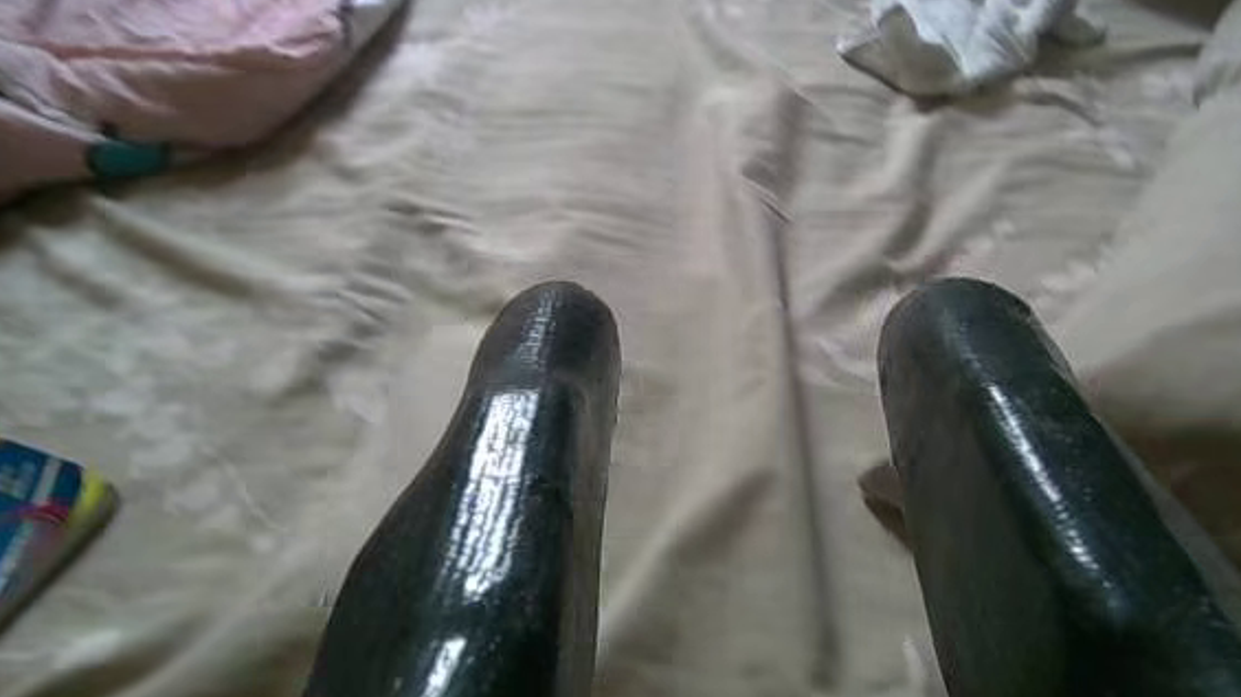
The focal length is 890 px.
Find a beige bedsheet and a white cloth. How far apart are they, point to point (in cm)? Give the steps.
Beige bedsheet: pixel (613, 102), depth ~ 57.4 cm
White cloth: pixel (945, 38), depth ~ 59.5 cm
Difference in the image plane ~ 22.5 cm
Depth difference = 59.5 - 57.4 = 2.1 cm
Total distance = sqrt(difference in the image plane**2 + depth difference**2) = sqrt(22.5**2 + 2.1**2) = 22.6 cm
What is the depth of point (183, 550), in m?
0.336
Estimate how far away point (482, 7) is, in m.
0.676
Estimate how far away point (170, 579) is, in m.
0.326
